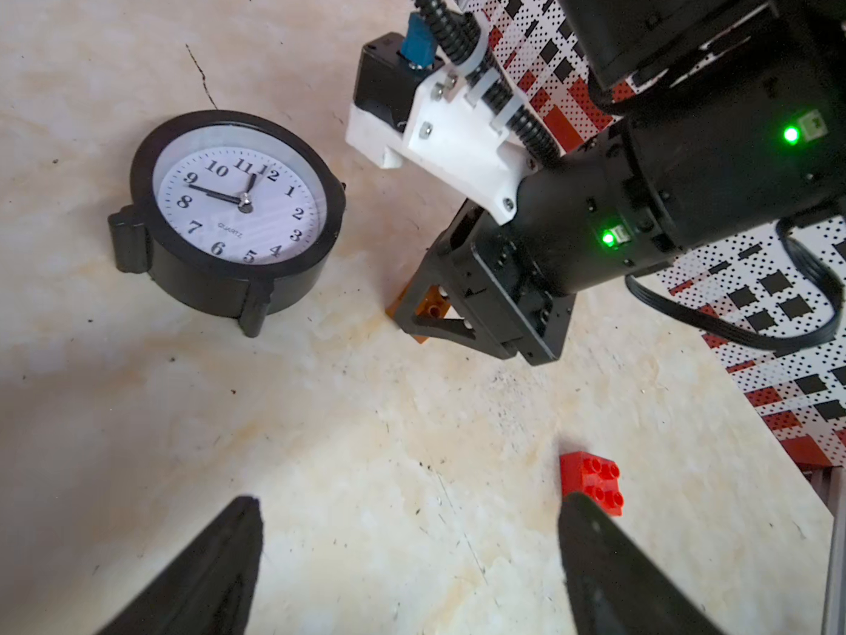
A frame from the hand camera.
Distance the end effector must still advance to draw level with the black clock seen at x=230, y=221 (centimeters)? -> 15 cm
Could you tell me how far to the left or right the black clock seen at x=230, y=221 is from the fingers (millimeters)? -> left by 95 mm
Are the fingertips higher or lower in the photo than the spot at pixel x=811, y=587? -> higher
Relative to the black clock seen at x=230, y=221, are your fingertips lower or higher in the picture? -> lower
